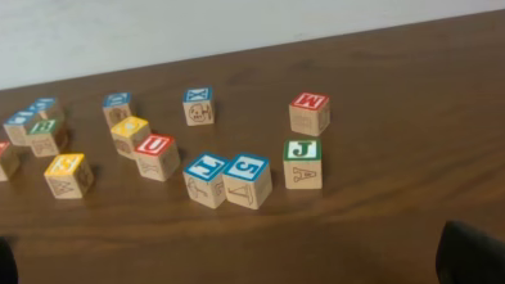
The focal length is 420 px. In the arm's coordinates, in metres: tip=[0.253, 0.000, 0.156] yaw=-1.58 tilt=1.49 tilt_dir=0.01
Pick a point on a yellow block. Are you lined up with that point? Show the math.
Yellow block: at (67, 162)
Where the gripper would land if lowered straight down: below the picture
Gap right in the picture ≈ -0.166 m
Gap up in the picture ≈ 0.250 m
Picture right, in the arm's axes = (cos(yaw), sin(yaw)) = (cos(-1.58), sin(-1.58)) = (-0.009, -1.000)
Picture up, in the arm's axes = (-sin(yaw), cos(yaw)) = (1.000, -0.009)
Move = gap right * picture right + gap up * picture up = -0.166 * (-0.009, -1.000) + 0.250 * (1.000, -0.009) = (0.251, 0.164) m
Target = tip + move = (0.253, 0.000) + (0.251, 0.164) = (0.504, 0.164) m
Distance to move = sqrt(0.251^2 + 0.164^2) = 0.300 m
Lined up (within 0.02 m)? 0.300 >= 0.02, so no
